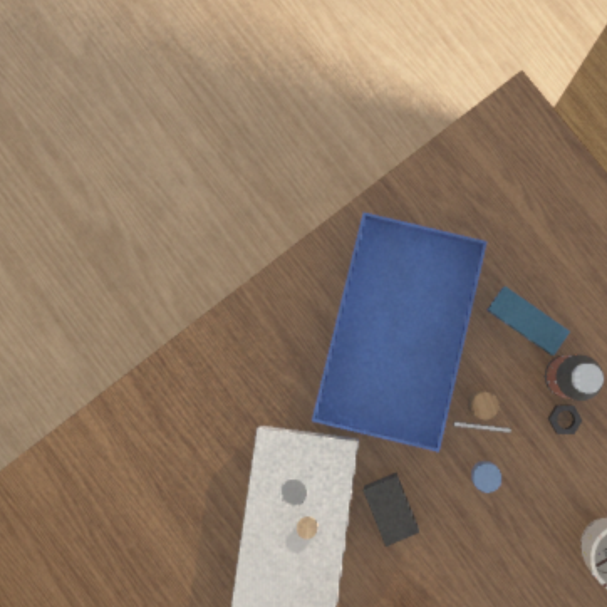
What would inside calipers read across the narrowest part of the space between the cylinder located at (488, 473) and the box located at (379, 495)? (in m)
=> 0.076m.
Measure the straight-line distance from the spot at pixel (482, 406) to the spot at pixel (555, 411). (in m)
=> 0.097m.
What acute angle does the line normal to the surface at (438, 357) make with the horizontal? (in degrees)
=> 90°.
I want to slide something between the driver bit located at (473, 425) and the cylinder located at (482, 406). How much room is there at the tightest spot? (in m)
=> 0.008m.
